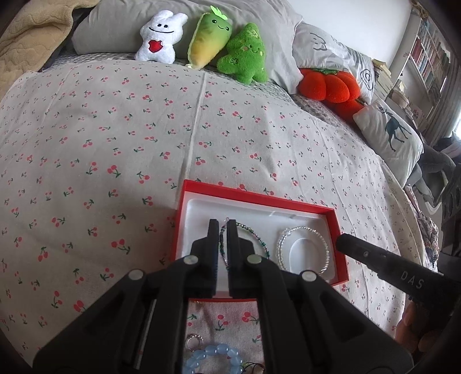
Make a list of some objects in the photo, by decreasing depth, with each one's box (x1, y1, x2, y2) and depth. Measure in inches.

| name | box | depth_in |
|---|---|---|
| red tomato plush | [298, 69, 360, 103] | 21.7 |
| green plush toy | [217, 23, 268, 84] | 16.1 |
| yellow green carrot plush | [187, 5, 232, 69] | 13.8 |
| red and white box | [171, 180, 349, 298] | 6.7 |
| clear beaded bracelet | [276, 226, 330, 275] | 6.6 |

